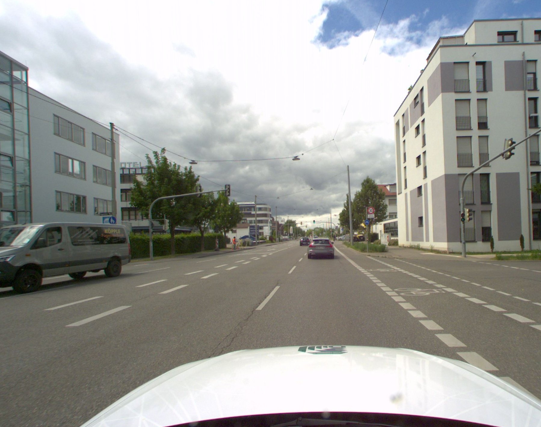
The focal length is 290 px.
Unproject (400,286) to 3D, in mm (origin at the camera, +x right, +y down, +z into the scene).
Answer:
(3806, 2096, 7867)

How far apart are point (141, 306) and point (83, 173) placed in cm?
3401

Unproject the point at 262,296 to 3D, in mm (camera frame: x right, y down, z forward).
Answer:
(-145, 2131, 7551)

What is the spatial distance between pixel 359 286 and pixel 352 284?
18.3 inches

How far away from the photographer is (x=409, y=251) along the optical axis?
22412mm

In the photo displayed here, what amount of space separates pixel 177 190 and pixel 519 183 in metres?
29.9

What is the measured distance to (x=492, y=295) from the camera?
6134 mm

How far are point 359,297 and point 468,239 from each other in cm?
1863

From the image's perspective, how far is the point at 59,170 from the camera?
36.9 metres

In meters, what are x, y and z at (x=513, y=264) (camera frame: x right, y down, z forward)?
(11.26, 2.31, 11.73)

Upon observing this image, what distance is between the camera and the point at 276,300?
22.6ft

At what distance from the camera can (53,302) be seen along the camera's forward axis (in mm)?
8226

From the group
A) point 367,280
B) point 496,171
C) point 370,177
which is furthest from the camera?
point 370,177

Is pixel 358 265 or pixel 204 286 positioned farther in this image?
pixel 358 265

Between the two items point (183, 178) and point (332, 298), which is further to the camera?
point (183, 178)

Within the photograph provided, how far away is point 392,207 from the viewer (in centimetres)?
5527

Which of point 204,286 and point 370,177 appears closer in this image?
point 204,286

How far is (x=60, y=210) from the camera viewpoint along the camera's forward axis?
32319 mm

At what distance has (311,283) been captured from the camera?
9.09 meters

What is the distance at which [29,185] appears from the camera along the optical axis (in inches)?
958

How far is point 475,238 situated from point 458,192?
12.2 feet

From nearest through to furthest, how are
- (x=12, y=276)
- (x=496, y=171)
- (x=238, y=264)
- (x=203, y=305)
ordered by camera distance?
(x=203, y=305), (x=12, y=276), (x=238, y=264), (x=496, y=171)

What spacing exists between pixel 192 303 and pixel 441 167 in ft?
70.8
